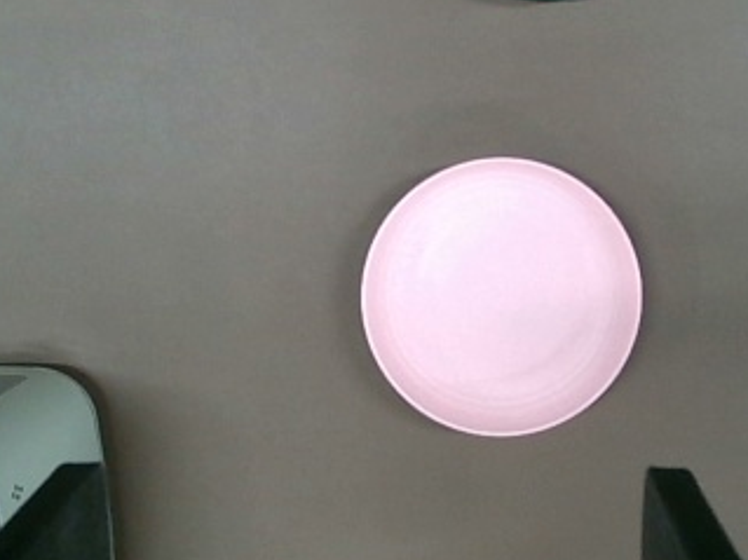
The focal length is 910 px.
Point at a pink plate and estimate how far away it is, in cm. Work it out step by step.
Pixel: (500, 275)
Endpoints: (362, 297), (641, 297)
Size in pixels = 641 - 362 = 279 px
True size ≈ 19.9 cm
Depth = focal length · true size / size in pixels = 910 · 19.9 / 279 = 64.9 cm
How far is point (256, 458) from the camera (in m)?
0.674
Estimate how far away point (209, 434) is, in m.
0.673
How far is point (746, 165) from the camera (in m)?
0.663
